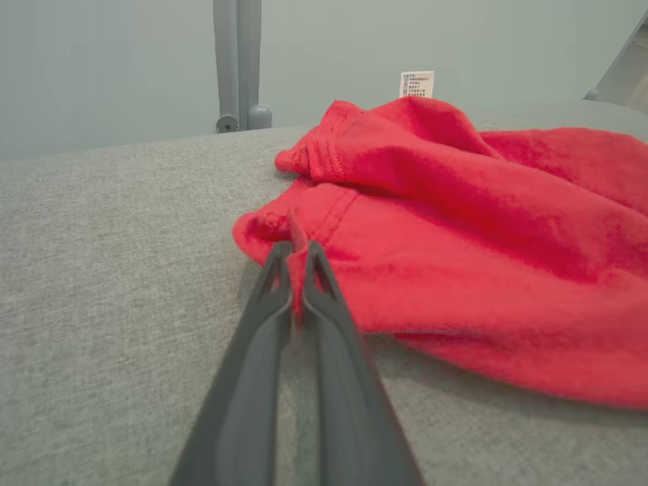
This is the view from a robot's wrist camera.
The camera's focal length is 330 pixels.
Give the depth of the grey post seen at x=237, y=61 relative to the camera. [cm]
48.4
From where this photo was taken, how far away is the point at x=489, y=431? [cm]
10.4
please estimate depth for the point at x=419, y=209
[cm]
16.8
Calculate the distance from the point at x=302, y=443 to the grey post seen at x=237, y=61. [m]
0.530
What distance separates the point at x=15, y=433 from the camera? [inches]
3.0
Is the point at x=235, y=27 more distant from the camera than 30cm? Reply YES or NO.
YES
